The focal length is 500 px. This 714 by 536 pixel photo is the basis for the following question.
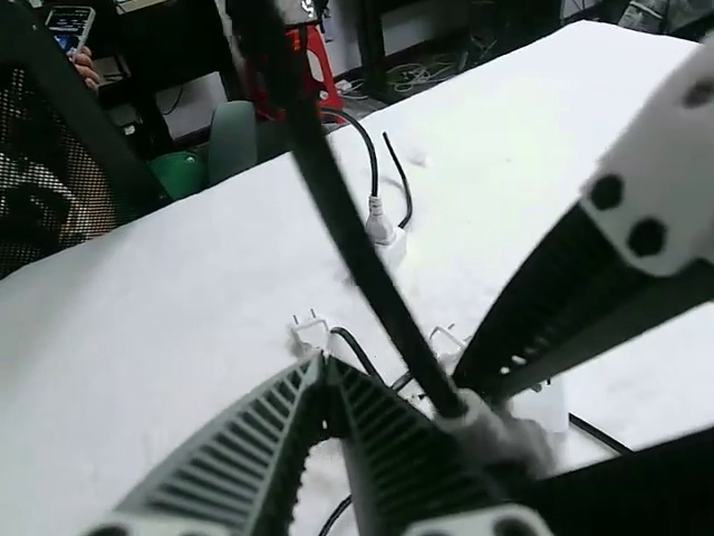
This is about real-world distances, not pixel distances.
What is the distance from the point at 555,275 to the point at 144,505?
3.08 inches

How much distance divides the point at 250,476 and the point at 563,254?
0.066 m

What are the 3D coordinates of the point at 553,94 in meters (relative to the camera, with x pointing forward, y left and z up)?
(0.549, -0.212, 0.189)

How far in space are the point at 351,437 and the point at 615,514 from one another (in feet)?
0.151

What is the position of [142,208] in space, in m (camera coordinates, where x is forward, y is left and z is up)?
(0.574, 0.246, 0.069)

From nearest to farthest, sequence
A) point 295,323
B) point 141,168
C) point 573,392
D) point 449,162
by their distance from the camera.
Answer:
point 573,392 → point 295,323 → point 449,162 → point 141,168

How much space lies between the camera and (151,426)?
31.9 cm

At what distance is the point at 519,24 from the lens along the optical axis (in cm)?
187.9

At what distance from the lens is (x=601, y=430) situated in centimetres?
26.2

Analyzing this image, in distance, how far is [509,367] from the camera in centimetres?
10.5

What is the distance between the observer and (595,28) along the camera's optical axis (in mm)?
663

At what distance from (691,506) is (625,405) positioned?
223 millimetres

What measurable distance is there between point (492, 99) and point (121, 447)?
0.492 m

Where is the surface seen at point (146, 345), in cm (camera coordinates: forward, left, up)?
(37.5, 15.7, -5.7)

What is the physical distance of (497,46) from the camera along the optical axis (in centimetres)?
201.0

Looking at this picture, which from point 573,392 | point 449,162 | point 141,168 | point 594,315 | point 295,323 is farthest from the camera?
point 141,168

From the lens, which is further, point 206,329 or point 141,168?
point 141,168

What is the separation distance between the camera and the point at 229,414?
3.90 inches

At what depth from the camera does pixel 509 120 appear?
1.721ft

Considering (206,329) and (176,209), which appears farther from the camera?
(176,209)

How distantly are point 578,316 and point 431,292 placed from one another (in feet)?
0.890

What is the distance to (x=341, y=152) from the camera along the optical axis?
0.538 m
